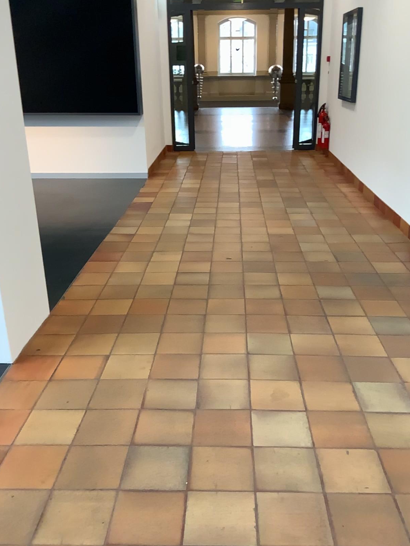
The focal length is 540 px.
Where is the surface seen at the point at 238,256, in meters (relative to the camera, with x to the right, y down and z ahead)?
(0.27, -0.14, 4.39)

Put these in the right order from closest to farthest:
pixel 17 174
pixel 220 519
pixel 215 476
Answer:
pixel 220 519 → pixel 215 476 → pixel 17 174

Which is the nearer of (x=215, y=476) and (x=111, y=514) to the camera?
(x=111, y=514)

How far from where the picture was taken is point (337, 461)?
2.15 meters

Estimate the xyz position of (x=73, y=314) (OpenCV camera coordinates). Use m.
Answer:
(-0.83, 0.26, 3.46)

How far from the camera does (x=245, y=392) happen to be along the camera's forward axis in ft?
8.57

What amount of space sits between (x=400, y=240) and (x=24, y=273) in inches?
125

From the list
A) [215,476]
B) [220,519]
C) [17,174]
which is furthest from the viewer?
[17,174]

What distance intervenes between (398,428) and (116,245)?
3003 mm

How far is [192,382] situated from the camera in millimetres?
2703

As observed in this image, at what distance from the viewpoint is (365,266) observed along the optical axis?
4152mm

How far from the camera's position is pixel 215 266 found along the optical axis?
4191 mm

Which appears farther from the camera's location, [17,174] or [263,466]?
[17,174]

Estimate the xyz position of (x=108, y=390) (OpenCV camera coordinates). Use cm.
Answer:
(-47, 57, 265)

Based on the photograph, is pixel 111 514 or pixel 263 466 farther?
pixel 263 466

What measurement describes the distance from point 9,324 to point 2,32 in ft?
4.79

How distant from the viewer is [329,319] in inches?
131

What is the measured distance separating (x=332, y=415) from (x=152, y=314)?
141 cm

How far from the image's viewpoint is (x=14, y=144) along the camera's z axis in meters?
2.76

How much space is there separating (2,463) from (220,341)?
51.6 inches

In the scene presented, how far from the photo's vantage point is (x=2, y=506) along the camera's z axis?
1.98 meters

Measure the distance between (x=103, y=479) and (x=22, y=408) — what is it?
66cm

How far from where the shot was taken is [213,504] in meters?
1.96
